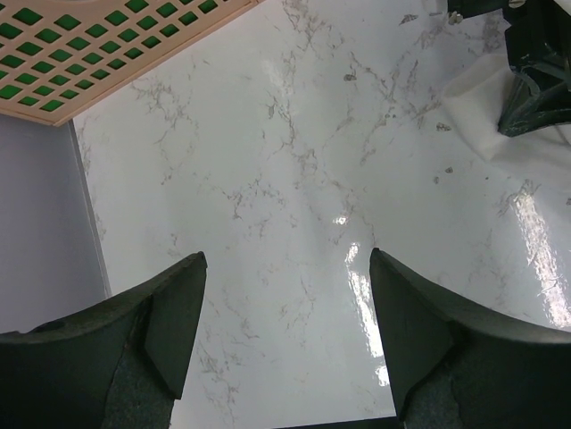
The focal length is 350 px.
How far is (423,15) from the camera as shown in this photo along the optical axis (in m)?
0.274

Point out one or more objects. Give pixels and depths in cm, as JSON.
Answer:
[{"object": "shirt", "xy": [482, 115], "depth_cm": 26.3}]

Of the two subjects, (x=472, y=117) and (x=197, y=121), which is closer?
(x=472, y=117)

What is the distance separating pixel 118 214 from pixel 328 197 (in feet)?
0.722

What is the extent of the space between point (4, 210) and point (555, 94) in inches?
17.91

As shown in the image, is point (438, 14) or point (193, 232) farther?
point (193, 232)

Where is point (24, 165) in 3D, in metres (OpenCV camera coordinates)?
(-0.284, -0.054, 0.369)

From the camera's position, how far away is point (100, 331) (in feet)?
0.227

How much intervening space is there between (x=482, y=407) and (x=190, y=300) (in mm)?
94

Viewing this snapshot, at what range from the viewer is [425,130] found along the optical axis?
0.902ft

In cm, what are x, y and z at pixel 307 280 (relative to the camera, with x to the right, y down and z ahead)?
(1.5, 5.6, 30.5)

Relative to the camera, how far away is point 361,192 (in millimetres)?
290

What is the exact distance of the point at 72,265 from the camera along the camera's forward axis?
0.390m

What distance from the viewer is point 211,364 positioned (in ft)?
1.091

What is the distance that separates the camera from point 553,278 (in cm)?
25.2

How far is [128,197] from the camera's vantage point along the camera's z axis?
356 mm

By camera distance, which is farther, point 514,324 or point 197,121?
point 197,121

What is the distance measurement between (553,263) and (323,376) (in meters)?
0.200
